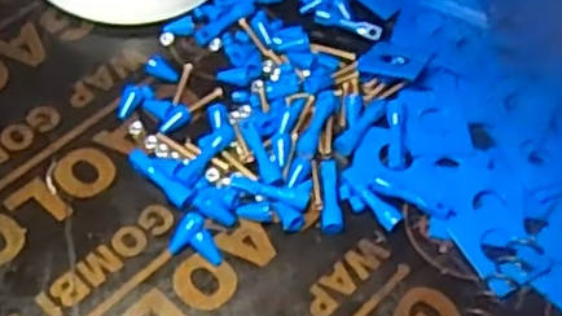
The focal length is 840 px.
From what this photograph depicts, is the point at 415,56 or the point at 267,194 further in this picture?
the point at 415,56

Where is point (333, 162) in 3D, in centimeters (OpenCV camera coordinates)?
(2.6, 0.2, 41.4)

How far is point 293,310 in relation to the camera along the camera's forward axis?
14.57 inches

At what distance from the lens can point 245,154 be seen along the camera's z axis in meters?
0.412

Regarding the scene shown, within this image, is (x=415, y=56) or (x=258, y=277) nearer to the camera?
(x=258, y=277)

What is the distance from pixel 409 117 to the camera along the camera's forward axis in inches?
17.01

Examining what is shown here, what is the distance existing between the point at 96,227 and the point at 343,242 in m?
0.115

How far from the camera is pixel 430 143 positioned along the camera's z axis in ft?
1.394

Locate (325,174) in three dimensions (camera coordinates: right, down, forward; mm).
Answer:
(22, 8, 410)

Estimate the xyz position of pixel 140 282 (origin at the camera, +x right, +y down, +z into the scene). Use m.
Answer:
(-0.063, 0.056, 0.372)

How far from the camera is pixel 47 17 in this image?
46.0 cm

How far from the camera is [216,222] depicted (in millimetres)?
391

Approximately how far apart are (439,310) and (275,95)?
0.139 m

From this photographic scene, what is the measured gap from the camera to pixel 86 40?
45.5 centimetres

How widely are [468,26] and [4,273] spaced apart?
0.274 metres

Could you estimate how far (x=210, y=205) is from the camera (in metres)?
0.394

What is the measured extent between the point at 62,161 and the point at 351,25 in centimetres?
17.3

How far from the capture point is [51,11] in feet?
1.521

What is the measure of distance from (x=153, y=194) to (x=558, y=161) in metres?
0.200

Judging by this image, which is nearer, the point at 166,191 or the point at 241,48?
the point at 166,191

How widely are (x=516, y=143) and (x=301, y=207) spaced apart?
118mm
